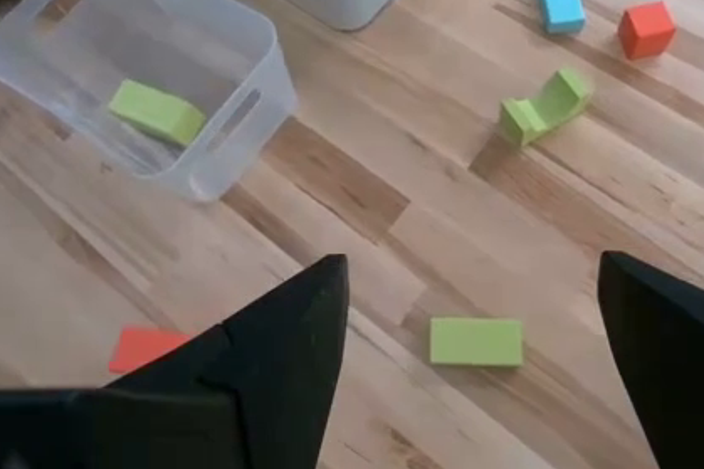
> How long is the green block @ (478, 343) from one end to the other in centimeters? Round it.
6cm
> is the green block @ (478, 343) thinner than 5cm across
yes
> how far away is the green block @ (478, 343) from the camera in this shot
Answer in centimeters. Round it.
36cm
